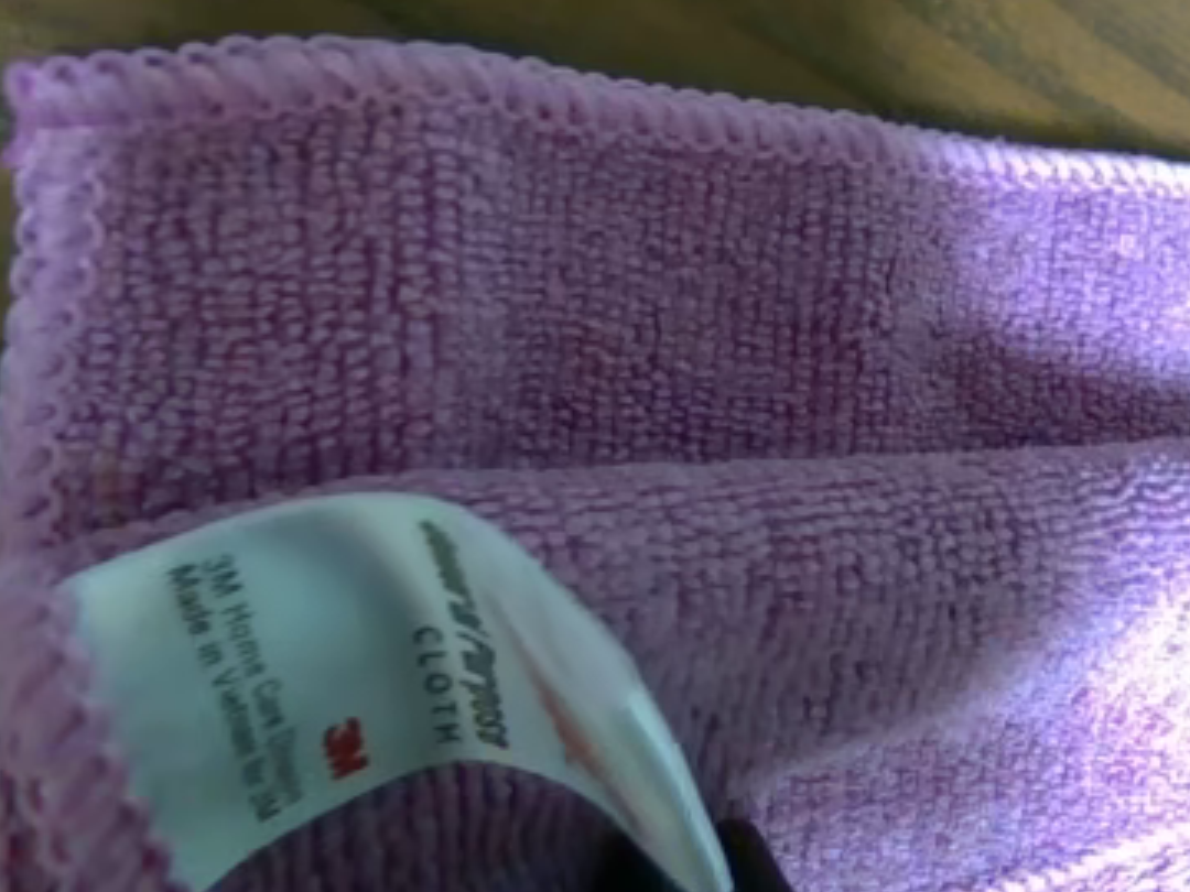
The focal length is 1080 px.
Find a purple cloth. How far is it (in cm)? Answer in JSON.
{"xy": [1122, 497], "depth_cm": 10.5}
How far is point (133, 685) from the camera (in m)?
0.07
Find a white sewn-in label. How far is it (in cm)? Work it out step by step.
Location: (335, 642)
Opposite edges: (92, 691), (648, 698)
Span in the image = sqrt((648 - 92)^2 + (698 - 691)^2) = 556 px
Actual span ≈ 3.7 cm
Depth = focal length * actual span / span in the image = 1080 * 3.7 / 556 = 7.2 cm
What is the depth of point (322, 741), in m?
0.07
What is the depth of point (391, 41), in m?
0.08
